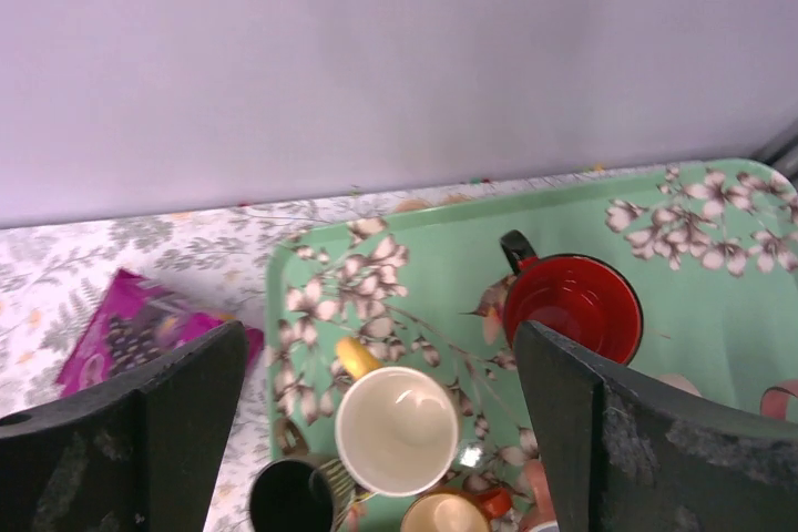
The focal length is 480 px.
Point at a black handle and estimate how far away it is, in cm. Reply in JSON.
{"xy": [517, 248], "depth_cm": 34.0}
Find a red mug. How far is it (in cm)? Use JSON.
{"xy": [572, 294], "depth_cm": 36.2}
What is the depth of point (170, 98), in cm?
32.6
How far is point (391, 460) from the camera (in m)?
0.318
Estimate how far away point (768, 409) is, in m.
0.302
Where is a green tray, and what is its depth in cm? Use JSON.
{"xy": [696, 226], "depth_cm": 39.0}
